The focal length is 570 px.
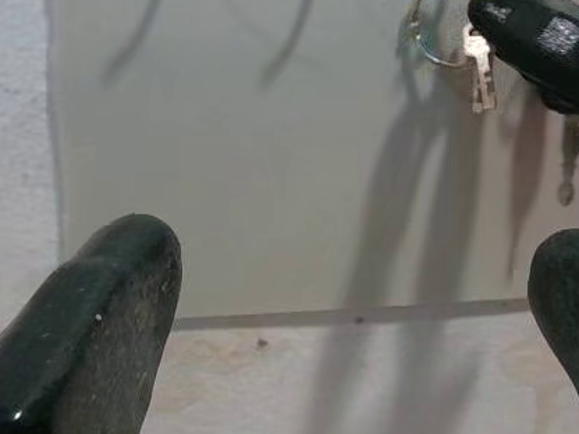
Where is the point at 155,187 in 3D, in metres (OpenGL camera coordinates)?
(-0.058, 0.013, -0.249)

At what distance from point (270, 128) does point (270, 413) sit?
0.149 meters

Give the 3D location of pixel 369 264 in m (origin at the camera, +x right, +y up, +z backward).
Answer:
(0.040, -0.024, -0.278)

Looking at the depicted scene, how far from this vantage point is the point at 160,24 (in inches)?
9.05

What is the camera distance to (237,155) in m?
0.250

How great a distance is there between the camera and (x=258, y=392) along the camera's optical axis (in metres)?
0.291

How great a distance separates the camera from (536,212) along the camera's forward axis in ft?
0.928

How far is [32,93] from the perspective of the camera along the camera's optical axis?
0.232 meters

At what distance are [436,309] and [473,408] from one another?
0.236ft

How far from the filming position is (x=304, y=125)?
25.1 cm

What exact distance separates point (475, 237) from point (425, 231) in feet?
0.091

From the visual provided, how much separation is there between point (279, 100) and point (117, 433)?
0.189 metres

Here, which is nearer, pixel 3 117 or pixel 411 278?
pixel 3 117

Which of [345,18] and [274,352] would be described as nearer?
[345,18]

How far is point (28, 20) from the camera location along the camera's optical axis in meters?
0.224

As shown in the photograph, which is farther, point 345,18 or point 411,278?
point 411,278

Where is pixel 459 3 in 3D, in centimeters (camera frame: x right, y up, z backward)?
(7.6, 9.5, -24.4)

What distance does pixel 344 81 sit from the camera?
0.247 meters

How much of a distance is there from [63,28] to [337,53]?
4.41 inches

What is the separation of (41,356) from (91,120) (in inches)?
7.60

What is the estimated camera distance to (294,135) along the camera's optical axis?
0.825ft
